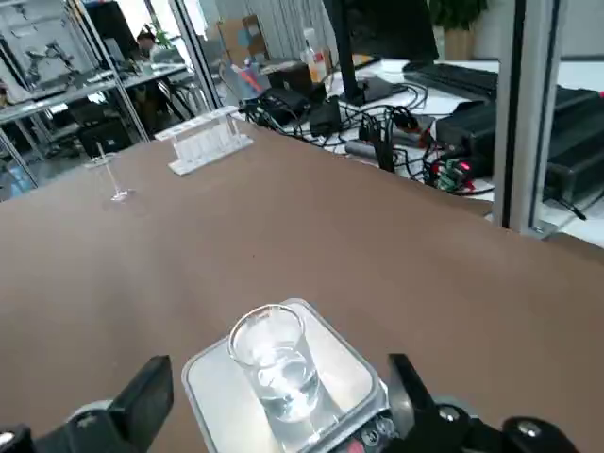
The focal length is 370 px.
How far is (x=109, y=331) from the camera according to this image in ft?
1.591

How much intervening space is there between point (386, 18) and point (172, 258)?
820 millimetres

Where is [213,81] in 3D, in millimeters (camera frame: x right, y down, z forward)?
(-320, -525, 1304)

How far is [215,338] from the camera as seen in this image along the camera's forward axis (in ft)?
1.404

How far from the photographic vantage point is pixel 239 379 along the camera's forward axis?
0.326m

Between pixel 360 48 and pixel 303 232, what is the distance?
32.00 inches

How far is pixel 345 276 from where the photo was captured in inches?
18.21

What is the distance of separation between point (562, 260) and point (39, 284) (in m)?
0.789

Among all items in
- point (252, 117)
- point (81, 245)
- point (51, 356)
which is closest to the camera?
point (51, 356)

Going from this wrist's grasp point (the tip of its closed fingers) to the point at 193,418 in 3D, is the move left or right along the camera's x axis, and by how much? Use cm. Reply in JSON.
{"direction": "left", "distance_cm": 9.6}

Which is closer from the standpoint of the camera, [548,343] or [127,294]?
[548,343]

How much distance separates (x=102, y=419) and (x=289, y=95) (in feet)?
3.628

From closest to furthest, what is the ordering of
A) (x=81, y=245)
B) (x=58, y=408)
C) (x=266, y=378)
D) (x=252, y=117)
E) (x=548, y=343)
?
(x=266, y=378) < (x=548, y=343) < (x=58, y=408) < (x=81, y=245) < (x=252, y=117)

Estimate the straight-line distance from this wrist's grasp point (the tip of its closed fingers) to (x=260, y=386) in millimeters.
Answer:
141

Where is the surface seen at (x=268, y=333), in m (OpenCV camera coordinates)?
(-0.027, 0.082, 0.284)

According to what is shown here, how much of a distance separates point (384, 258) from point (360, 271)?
37mm

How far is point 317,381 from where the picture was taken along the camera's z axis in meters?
0.302

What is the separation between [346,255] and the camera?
499 mm

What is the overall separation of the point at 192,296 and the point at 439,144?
530mm

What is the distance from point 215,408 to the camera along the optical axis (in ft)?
1.012

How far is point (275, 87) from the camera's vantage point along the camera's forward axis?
124.7cm

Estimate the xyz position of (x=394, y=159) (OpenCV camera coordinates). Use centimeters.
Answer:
(17.1, -12.9, 68.9)

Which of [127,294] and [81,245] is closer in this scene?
[127,294]

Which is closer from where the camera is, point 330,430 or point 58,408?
point 330,430

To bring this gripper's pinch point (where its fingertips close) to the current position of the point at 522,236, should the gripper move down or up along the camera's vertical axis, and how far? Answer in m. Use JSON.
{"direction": "up", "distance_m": 0.044}

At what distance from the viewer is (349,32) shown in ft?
3.488

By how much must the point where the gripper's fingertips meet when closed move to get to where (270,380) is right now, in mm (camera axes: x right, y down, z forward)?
(-16, 61, 120)
